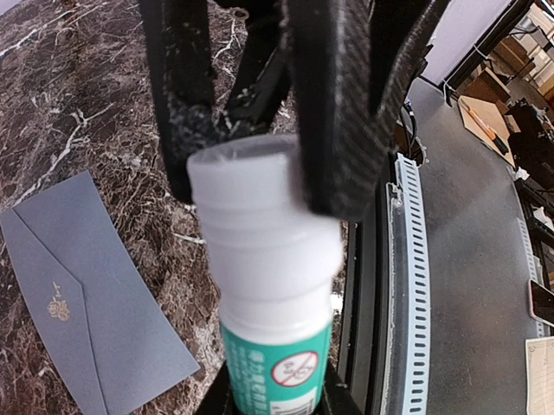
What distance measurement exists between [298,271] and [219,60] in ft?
1.441

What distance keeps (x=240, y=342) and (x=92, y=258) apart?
0.233 m

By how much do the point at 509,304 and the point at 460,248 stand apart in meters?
0.155

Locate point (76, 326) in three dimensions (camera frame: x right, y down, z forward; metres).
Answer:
(-0.159, 0.097, 0.197)

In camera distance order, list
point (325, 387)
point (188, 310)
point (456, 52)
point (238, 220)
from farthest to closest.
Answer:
point (456, 52), point (188, 310), point (325, 387), point (238, 220)

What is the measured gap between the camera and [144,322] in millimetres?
219

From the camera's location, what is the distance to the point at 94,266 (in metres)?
0.225

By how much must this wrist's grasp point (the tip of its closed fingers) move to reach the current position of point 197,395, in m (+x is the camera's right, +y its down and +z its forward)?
(-0.062, 0.100, 0.114)

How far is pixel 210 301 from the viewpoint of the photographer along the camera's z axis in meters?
0.249

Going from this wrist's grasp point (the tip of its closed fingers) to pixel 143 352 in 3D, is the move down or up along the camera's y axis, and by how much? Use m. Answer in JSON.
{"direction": "down", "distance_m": 0.062}

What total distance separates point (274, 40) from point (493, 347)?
48.3 cm

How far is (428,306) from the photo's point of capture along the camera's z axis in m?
0.316

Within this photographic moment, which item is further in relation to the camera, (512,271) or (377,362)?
(512,271)

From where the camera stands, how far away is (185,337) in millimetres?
228

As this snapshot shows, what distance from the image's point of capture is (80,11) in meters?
0.379

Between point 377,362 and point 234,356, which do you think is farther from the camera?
point 377,362

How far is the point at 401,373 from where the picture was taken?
0.265 m

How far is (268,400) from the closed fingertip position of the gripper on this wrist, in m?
0.040

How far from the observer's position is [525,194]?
55.1 centimetres

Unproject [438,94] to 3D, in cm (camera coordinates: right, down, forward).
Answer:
(41.3, -28.0, 61.1)

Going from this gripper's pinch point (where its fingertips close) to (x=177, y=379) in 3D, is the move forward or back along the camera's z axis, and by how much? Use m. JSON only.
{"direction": "forward", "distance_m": 0.114}

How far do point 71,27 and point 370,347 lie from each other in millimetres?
630

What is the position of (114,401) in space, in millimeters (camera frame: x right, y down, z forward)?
(-124, 154, 180)

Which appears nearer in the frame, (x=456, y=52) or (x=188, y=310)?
(x=188, y=310)

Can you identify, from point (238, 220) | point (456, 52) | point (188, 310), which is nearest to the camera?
point (238, 220)

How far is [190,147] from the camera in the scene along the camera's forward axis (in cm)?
5.1

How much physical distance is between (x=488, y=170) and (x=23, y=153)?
2.654 feet
